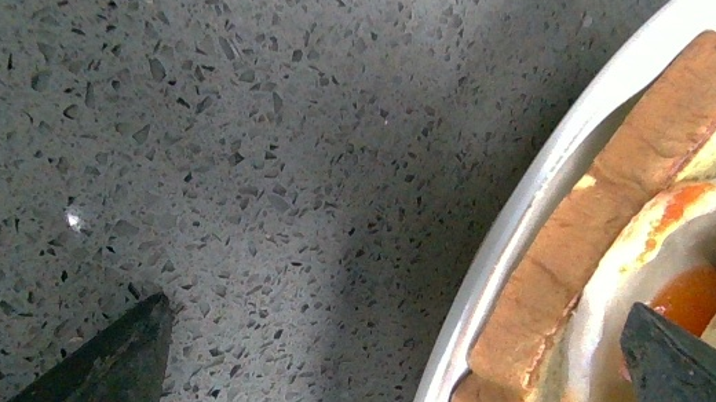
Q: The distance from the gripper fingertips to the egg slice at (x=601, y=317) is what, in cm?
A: 6.5cm
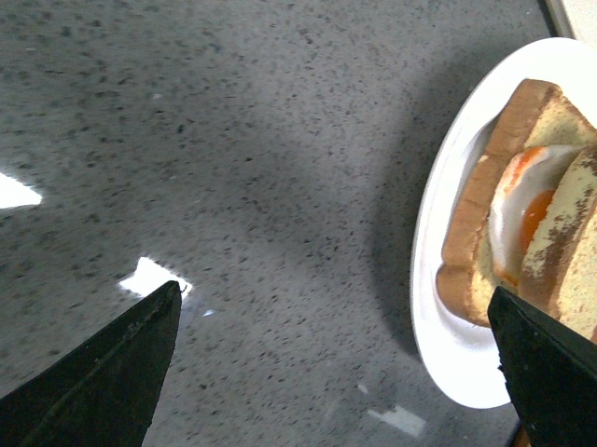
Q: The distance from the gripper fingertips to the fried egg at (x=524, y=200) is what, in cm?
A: 14.9cm
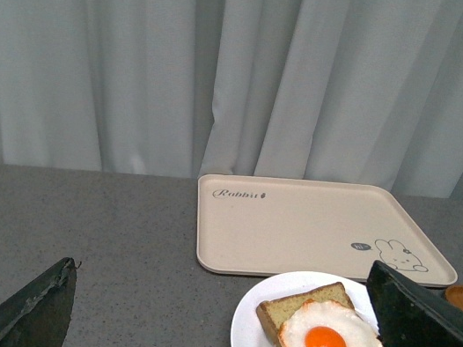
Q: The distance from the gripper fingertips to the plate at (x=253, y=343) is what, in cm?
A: 30.5cm
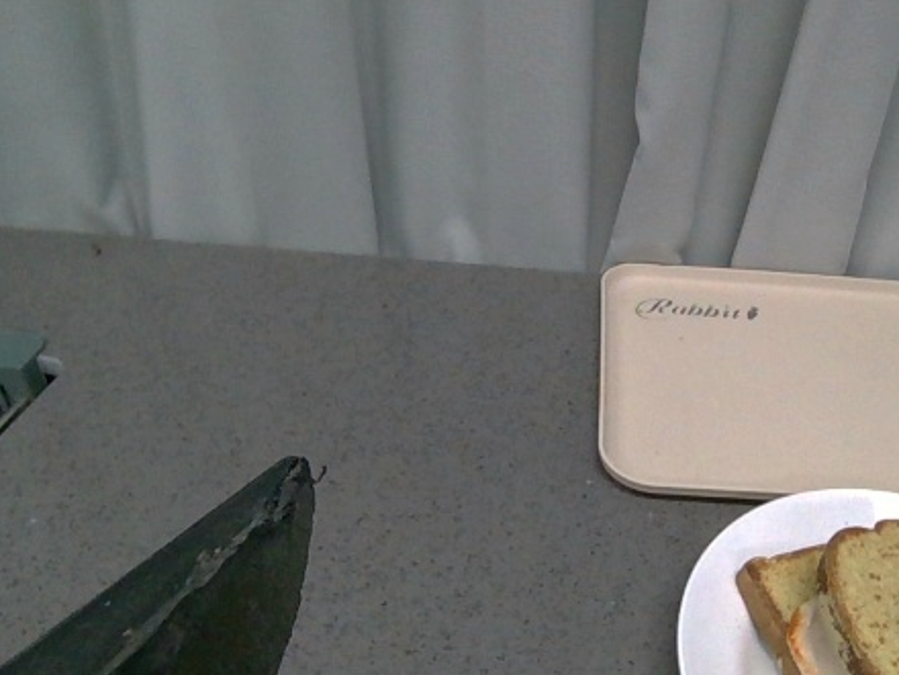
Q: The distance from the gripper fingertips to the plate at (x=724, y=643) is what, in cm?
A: 30.6cm
